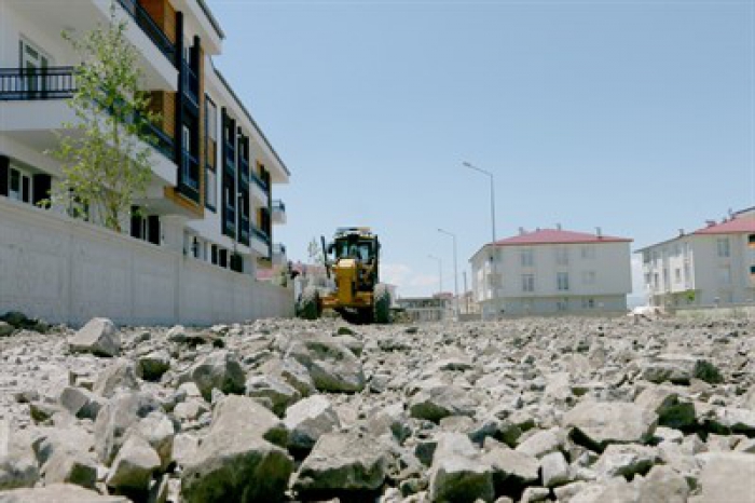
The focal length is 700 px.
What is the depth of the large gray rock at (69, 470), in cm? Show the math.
Edge pixels: (43, 468), (96, 468)
Actual size: about 22.9 cm
Apparent size = 96 - 43 = 53 px
Depth = focal length * actual size / apparent size = 700 * 22.9 / 53 = 302.5 cm
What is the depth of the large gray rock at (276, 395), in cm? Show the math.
Edge pixels: (250, 377), (292, 404)
Actual size: about 30.8 cm
Apparent size = sqrt((292 - 250)^2 + (404 - 377)^2) = 50 px
Depth = focal length * actual size / apparent size = 700 * 30.8 / 50 = 431.2 cm
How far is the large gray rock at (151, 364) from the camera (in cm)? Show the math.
Edge pixels: (137, 366), (170, 366)
Actual size: about 26.8 cm
Apparent size = 170 - 137 = 33 px
Depth = focal length * actual size / apparent size = 700 * 26.8 / 33 = 568.5 cm
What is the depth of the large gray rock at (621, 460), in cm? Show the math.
Edge pixels: (598, 457), (657, 462)
Actual size: about 26.0 cm
Apparent size = sqrt((657 - 598)^2 + (462 - 457)^2) = 59 px
Depth = focal length * actual size / apparent size = 700 * 26.0 / 59 = 308.5 cm
